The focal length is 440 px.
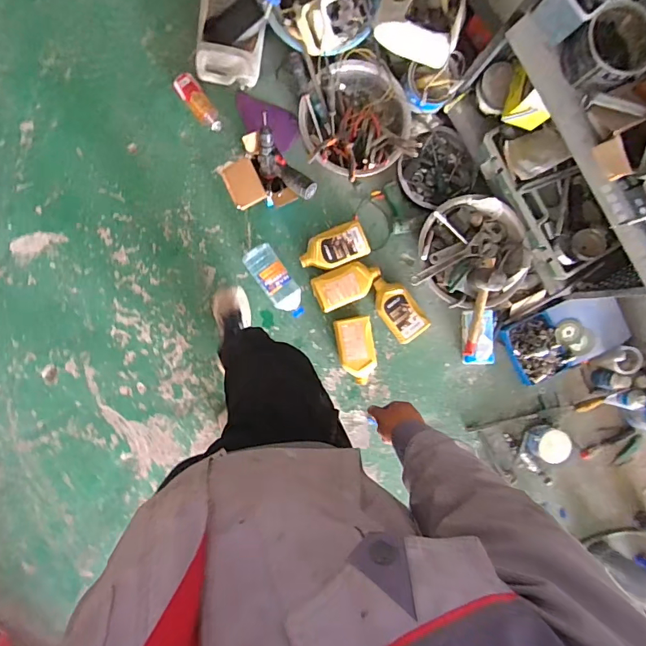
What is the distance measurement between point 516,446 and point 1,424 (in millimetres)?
1650

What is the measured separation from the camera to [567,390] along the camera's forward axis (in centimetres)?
152.9

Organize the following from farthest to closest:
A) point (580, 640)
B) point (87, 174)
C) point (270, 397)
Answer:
point (87, 174) → point (270, 397) → point (580, 640)

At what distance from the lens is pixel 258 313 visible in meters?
1.414

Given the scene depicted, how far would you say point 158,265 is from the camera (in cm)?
136.0

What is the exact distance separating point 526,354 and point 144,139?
1.406 meters

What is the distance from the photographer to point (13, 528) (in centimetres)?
134.3

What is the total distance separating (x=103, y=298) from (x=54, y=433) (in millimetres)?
452

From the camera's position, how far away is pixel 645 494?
1.623 m

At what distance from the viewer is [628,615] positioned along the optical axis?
0.271m

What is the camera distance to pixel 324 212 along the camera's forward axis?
1.428 metres

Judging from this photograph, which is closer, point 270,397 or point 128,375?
point 270,397

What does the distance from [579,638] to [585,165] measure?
1.104 metres

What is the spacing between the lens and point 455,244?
1398 mm

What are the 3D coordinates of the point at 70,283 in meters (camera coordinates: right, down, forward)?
(-0.784, -0.124, 1.329)

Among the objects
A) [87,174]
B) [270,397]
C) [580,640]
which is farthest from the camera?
[87,174]

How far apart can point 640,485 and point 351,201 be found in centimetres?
143.9

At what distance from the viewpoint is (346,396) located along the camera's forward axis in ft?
4.783

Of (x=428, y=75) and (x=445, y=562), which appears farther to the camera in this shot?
(x=428, y=75)

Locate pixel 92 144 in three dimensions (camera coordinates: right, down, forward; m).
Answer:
(-0.714, -0.554, 1.329)

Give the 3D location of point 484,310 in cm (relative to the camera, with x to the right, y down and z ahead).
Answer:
(50.8, -3.8, 140.0)

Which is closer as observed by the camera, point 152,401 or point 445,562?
point 445,562

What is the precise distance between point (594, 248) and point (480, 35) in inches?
29.03
